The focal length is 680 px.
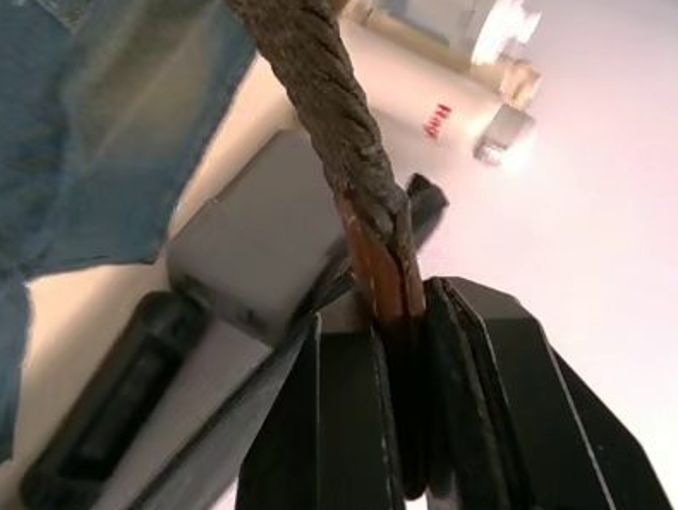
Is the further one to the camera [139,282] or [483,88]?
[483,88]

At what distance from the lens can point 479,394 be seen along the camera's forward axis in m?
0.068

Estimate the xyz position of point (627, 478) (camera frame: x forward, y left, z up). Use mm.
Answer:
(60, -26, -20)

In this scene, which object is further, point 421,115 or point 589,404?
point 421,115

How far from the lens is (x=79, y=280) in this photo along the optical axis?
1.589ft

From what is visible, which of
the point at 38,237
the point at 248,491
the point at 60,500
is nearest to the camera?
the point at 248,491

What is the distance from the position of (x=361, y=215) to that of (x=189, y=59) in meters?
0.383

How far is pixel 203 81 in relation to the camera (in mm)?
471

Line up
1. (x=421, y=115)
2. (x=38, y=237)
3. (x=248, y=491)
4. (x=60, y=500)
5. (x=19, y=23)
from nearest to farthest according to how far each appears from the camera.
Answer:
(x=248, y=491), (x=19, y=23), (x=38, y=237), (x=60, y=500), (x=421, y=115)

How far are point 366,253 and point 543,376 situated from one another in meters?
0.026

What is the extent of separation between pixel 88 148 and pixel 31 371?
0.657ft

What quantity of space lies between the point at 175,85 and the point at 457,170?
35.8cm

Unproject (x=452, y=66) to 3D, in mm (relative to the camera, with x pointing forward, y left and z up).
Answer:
(723, -121, 201)

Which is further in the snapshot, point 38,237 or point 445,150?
point 445,150

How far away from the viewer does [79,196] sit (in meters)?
0.394

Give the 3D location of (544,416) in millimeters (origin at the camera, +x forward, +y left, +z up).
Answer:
(64, -20, -16)

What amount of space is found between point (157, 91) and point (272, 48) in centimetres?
35.4

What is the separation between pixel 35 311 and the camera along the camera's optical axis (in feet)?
1.466

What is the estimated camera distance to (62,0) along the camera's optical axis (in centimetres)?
29.7

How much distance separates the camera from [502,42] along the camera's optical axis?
70.6cm

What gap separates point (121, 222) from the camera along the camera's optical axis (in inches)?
18.30

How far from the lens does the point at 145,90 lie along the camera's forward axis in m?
0.401
